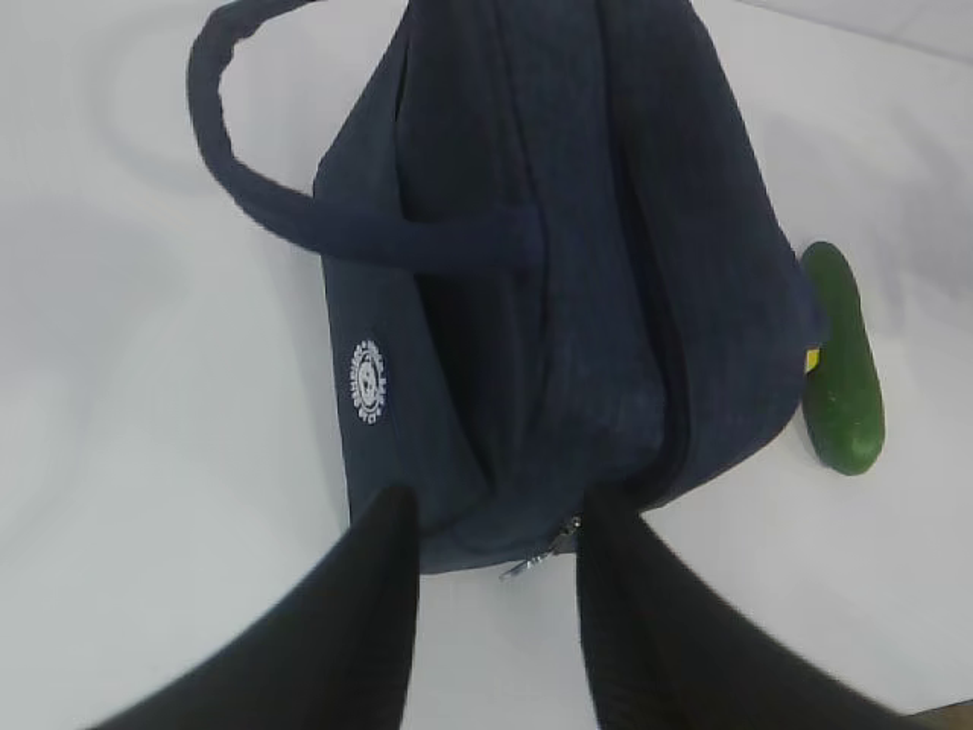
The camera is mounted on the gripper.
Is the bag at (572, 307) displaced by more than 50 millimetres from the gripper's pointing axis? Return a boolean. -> false
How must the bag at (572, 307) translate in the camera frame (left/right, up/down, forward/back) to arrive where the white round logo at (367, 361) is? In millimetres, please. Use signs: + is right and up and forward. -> (-73, -18, 102)
